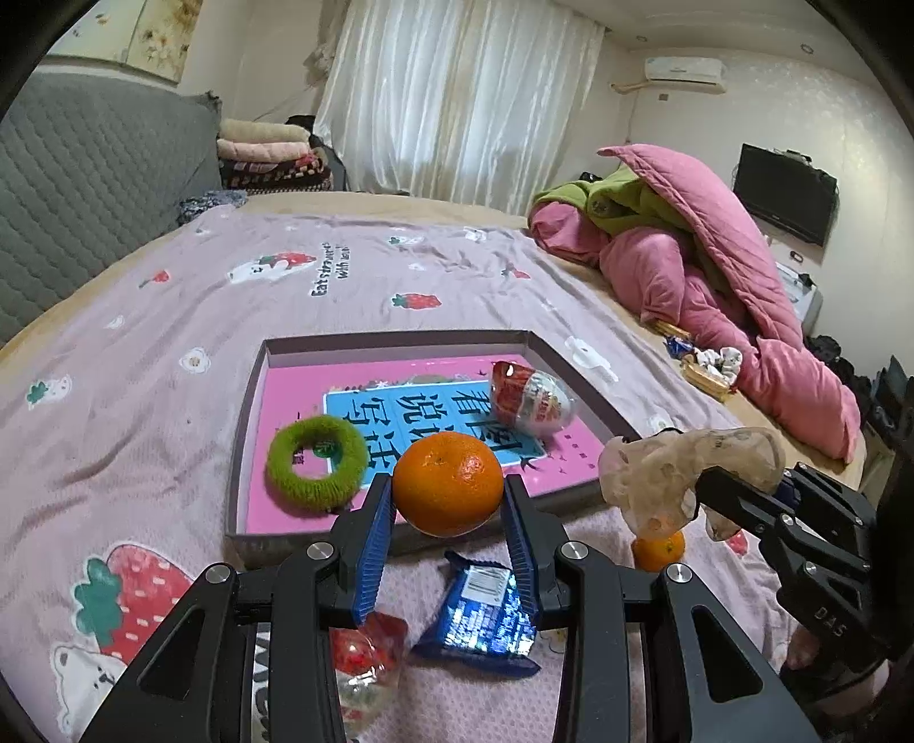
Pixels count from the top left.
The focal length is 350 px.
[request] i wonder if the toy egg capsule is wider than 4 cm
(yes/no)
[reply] Yes.
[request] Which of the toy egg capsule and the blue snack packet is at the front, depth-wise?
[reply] The blue snack packet.
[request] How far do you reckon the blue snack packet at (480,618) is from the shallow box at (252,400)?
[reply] Approximately 23.1 cm.
